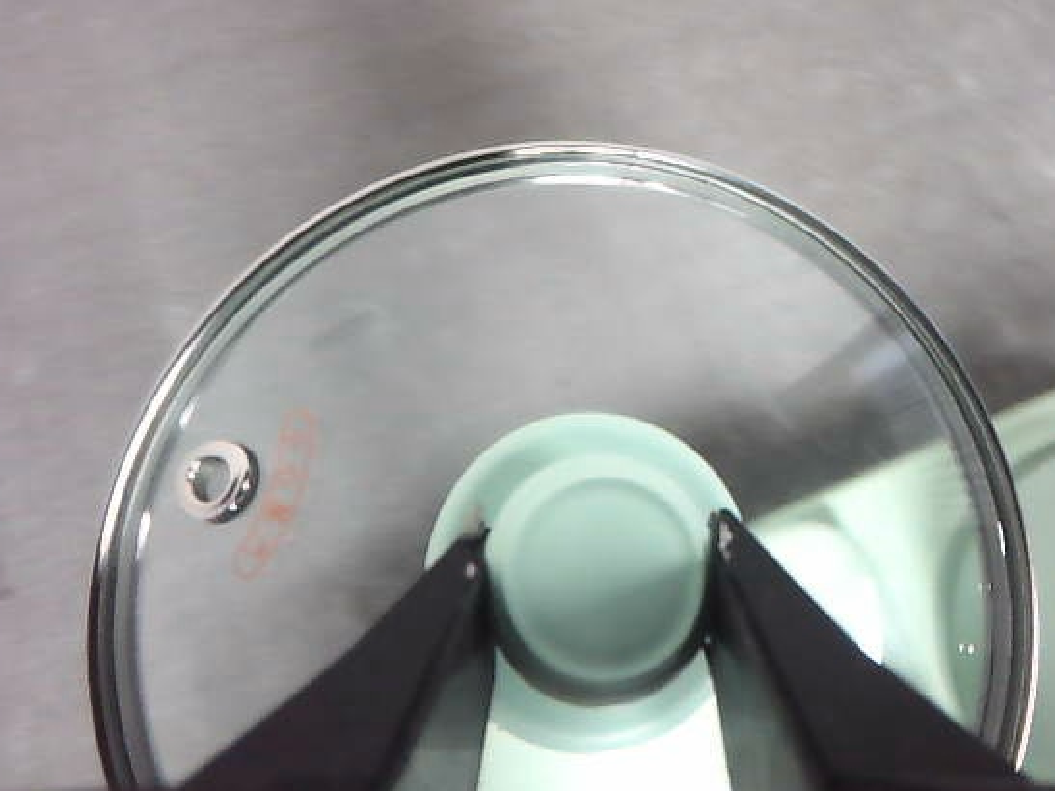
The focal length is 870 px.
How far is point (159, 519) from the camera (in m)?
0.14
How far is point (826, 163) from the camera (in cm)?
42.0
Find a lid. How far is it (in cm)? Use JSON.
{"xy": [704, 355], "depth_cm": 38.7}
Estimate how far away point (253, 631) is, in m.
0.34
